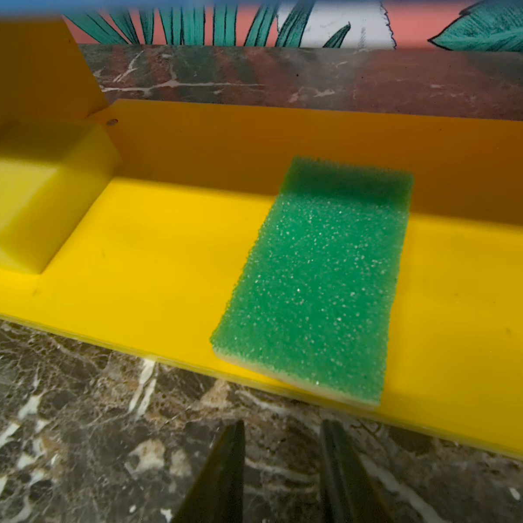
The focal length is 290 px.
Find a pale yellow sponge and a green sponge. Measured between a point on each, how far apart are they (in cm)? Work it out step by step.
Pale yellow sponge: at (0, 216), depth ≈ 15.4 cm
Green sponge: at (302, 327), depth ≈ 11.6 cm
Gap in the image plane ≈ 16.3 cm
Depth gap = 15.4 - 11.6 = 3.8 cm
Total distance = √(gap in the image plane² + depth gap²) = √(16.3² + 3.8²) = 16.7 cm
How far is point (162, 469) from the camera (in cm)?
12.3
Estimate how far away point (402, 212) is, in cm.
14.2
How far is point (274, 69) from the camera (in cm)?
30.5
